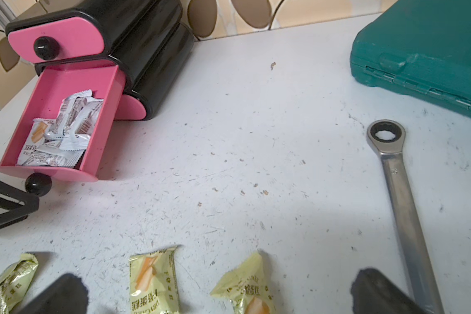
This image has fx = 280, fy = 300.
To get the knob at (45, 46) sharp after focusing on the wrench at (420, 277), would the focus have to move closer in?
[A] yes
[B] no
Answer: B
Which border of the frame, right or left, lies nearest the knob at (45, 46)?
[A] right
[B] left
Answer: B
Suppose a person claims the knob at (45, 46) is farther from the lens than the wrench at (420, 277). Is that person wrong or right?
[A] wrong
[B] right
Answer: B
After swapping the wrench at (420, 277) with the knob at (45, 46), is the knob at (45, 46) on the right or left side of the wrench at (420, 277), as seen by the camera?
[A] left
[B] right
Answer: B
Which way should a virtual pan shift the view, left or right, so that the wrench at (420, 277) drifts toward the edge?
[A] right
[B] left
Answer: B
